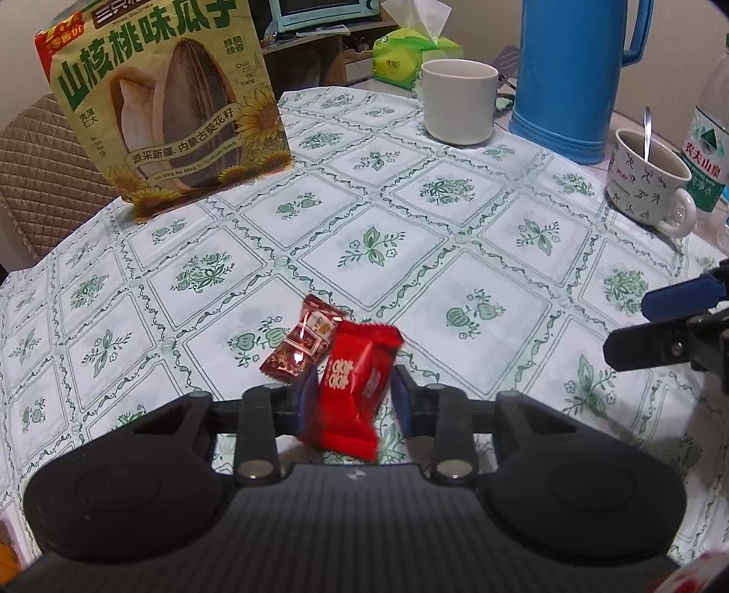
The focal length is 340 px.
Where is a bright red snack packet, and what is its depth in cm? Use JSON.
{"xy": [351, 388], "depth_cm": 13.9}
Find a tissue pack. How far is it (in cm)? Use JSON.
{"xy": [410, 55], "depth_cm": 43.0}
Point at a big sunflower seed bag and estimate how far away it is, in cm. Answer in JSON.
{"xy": [169, 101], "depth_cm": 23.1}
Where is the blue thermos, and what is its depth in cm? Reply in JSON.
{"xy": [574, 78], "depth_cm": 24.5}
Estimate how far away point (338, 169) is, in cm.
32.1
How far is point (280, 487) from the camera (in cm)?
5.5
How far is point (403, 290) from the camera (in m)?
0.21
